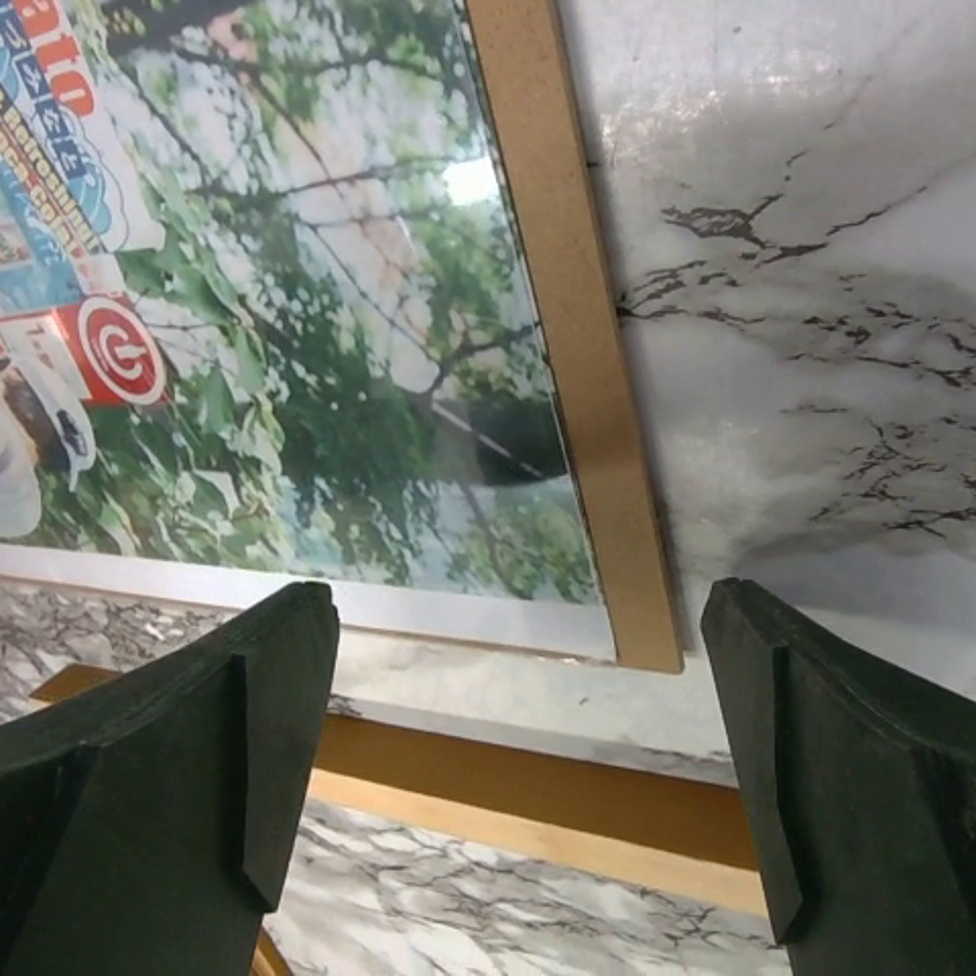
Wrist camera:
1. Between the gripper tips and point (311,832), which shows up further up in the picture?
the gripper tips
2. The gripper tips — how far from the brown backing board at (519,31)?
roughly 93 mm
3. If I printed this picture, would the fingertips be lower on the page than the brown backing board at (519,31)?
yes
